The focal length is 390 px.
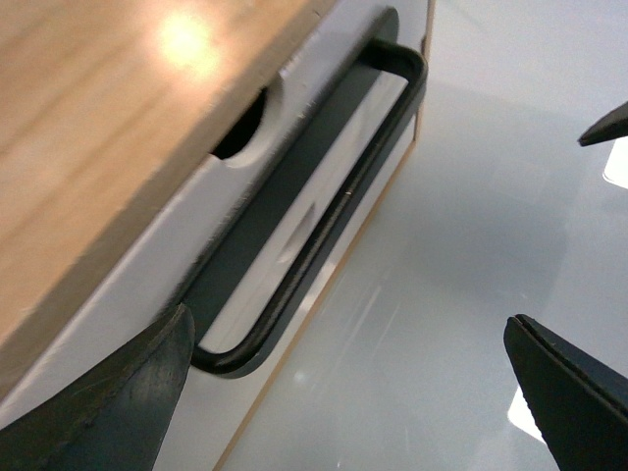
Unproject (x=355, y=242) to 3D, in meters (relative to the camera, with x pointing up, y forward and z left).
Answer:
(-0.002, 0.326, -0.035)

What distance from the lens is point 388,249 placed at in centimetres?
32.2

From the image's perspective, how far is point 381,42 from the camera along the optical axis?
18.0 centimetres

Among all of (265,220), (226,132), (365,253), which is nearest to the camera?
(226,132)

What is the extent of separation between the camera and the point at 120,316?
115 mm

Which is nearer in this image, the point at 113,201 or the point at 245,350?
the point at 113,201

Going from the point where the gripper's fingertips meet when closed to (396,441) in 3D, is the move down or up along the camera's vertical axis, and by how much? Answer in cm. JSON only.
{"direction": "down", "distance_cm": 10.9}

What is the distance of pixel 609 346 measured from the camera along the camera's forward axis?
10.15 inches

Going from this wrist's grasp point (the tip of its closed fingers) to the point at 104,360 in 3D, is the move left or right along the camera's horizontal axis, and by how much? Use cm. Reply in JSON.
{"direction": "left", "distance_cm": 5.0}

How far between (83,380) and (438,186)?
319mm

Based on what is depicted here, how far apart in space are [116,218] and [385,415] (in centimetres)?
22.5

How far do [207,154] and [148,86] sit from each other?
0.101ft

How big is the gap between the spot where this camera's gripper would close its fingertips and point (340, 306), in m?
0.206

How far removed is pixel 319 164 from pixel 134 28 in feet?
0.293

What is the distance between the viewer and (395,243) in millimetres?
323

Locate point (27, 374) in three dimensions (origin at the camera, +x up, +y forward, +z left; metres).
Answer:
(-0.034, 0.098, 0.072)

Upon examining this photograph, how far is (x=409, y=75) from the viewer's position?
179mm

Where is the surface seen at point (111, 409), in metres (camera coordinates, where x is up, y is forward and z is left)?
(-0.029, 0.068, 0.035)

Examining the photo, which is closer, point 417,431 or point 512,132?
point 417,431

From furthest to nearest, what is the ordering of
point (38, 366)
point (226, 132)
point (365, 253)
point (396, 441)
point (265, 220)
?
1. point (365, 253)
2. point (396, 441)
3. point (265, 220)
4. point (226, 132)
5. point (38, 366)

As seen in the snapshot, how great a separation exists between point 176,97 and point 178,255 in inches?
1.95

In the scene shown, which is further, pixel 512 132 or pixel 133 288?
pixel 512 132

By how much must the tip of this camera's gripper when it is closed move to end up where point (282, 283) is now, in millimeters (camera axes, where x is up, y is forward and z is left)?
(7, 33, 20)

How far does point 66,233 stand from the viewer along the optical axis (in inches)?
3.98

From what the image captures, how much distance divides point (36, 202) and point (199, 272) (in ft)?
0.167

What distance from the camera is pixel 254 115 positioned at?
14.5cm

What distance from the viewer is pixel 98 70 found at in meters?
0.137
